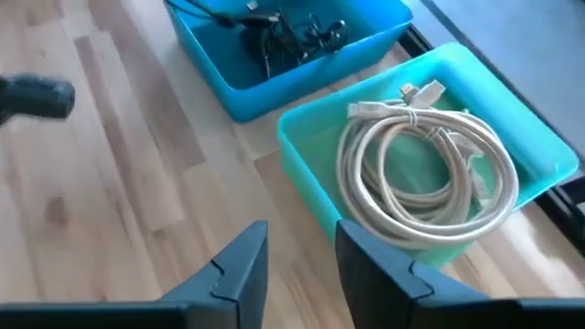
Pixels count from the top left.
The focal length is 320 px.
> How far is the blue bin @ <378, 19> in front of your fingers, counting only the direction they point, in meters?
Approx. 0.375 m.
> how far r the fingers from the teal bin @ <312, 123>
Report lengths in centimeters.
The fingertips are 24.5 cm from the teal bin @ <312, 123>.
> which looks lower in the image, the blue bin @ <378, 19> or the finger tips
In the image, the finger tips appear lower than the blue bin @ <378, 19>.
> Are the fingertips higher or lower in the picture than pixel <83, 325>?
The fingertips are higher in the picture.
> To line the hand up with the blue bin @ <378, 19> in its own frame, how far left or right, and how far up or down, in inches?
The sideways and vertical offset from the gripper's axis to the blue bin @ <378, 19> is 4.9 in right and 4.1 in up.
